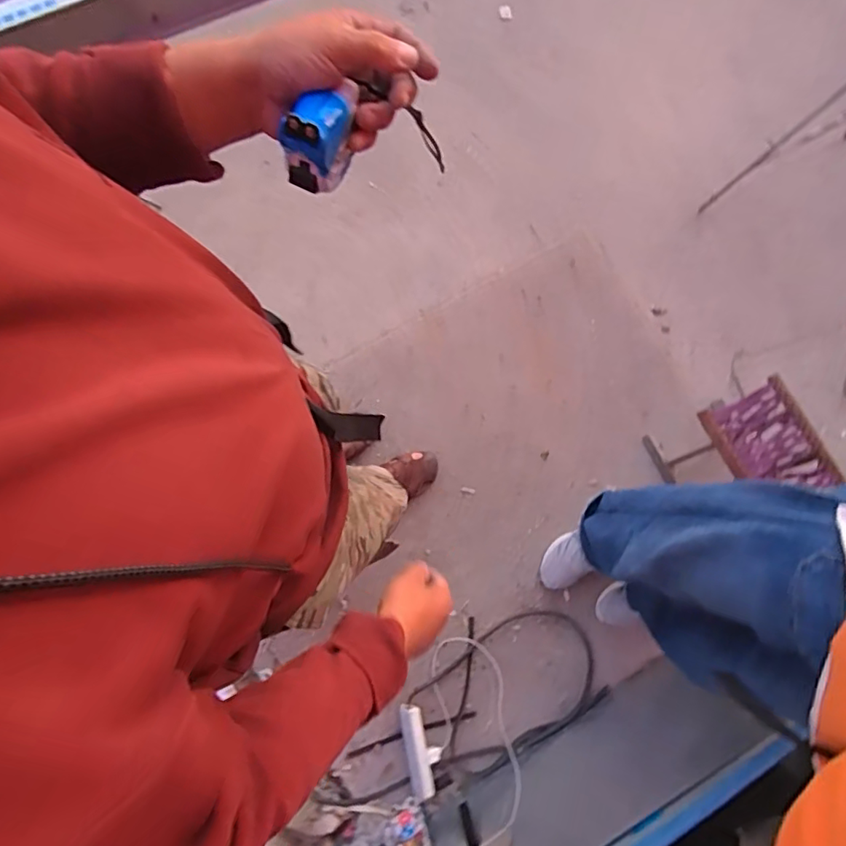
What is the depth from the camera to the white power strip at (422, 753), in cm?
133.3
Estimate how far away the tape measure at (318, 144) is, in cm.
39.8
